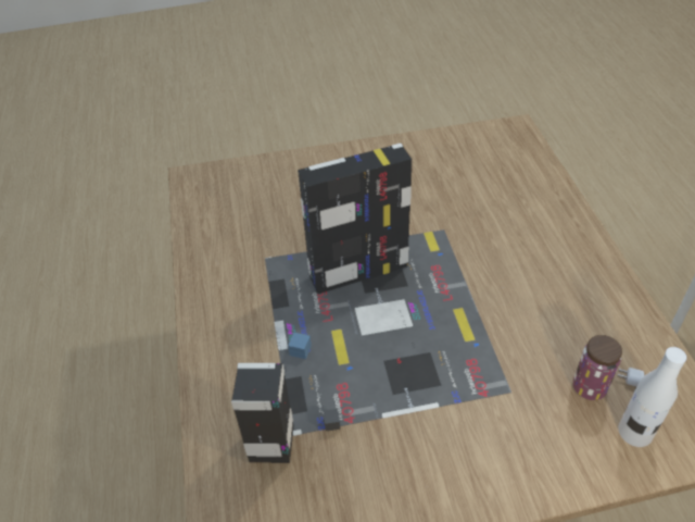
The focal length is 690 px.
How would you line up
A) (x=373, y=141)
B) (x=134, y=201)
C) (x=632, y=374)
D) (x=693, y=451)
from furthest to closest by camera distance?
(x=134, y=201) → (x=373, y=141) → (x=632, y=374) → (x=693, y=451)

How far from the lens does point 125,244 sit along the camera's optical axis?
2493 mm

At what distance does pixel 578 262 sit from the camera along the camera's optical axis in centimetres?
149.4

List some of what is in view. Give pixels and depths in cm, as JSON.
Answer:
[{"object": "cube", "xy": [331, 420], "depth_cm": 122.0}, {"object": "box", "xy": [356, 216], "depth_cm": 133.9}, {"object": "jar", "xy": [597, 367], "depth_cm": 118.3}]

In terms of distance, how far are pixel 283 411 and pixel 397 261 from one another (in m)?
0.48

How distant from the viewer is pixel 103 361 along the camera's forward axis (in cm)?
214.4

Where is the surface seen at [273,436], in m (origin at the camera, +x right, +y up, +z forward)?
(-0.121, -0.285, 1.130)

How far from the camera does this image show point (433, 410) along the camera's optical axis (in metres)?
1.26

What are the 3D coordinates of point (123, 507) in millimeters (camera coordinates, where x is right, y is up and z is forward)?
(-582, -640, 1821)

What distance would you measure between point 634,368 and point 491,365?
10.78 inches

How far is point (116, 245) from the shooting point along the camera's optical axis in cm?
249.1

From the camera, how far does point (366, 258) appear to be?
143.2cm

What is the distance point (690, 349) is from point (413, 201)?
108.3cm

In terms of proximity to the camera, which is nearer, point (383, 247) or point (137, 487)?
point (383, 247)

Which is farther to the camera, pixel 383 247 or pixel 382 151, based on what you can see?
pixel 383 247

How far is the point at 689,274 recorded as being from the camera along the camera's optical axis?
7.543ft

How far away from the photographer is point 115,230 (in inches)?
100.20

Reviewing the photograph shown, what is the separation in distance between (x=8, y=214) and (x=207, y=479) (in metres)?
1.85
